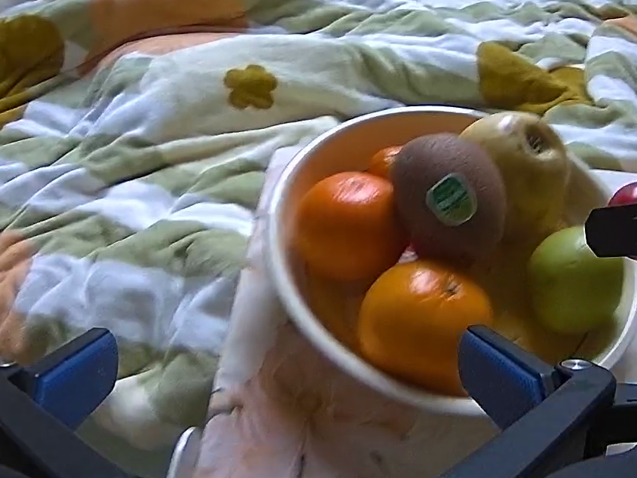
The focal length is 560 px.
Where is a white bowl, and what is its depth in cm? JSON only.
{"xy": [347, 146], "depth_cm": 32.1}
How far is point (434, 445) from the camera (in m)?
0.224
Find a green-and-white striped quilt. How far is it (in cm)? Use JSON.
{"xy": [33, 160], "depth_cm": 64.9}
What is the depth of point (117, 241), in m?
0.539
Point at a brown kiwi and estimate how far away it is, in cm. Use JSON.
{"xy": [452, 204], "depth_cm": 22.7}
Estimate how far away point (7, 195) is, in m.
0.605
